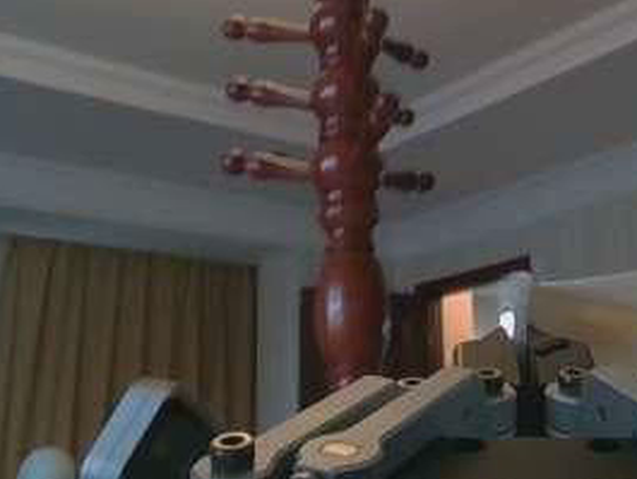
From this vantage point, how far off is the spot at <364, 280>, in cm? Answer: 106cm
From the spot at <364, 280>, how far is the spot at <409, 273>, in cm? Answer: 456cm
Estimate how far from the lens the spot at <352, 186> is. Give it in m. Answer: 1.08m
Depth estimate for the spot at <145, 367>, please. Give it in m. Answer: 5.27m
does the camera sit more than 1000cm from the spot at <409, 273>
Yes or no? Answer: no
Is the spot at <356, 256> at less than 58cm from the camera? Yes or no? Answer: no
